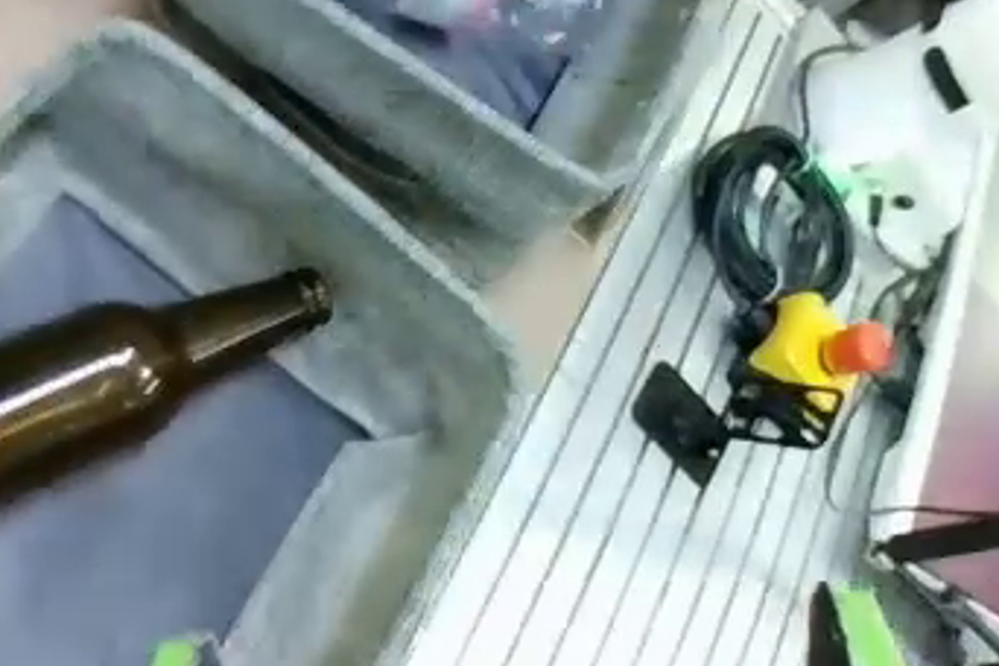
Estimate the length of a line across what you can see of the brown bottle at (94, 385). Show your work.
Actual size: about 5.1 cm
Edge pixels: (67, 316), (120, 449)
Size in the image = sqrt((120 - 67)^2 + (449 - 316)^2) = 143 px
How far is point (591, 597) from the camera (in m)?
0.686
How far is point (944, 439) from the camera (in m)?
0.849
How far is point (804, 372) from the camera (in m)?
0.769
